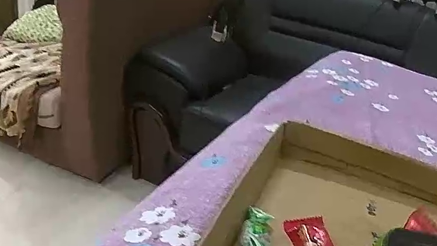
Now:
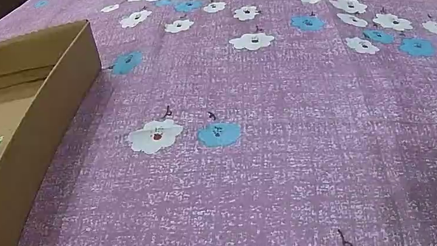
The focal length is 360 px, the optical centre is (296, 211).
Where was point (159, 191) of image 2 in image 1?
out of view
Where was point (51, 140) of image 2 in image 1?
out of view
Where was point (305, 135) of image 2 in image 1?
out of view
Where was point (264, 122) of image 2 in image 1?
out of view
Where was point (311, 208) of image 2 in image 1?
out of view
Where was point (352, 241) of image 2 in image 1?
out of view
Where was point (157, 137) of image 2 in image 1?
out of view
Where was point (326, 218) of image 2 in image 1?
out of view
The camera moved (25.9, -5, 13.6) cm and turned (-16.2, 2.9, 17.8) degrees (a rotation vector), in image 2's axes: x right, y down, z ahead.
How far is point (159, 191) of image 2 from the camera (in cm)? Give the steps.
Same point in image 1: out of view, so can't triangulate
Depth ≈ 14.4 cm
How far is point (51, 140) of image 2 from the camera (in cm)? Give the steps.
Same point in image 1: out of view, so can't triangulate
Depth ≈ 15.1 cm
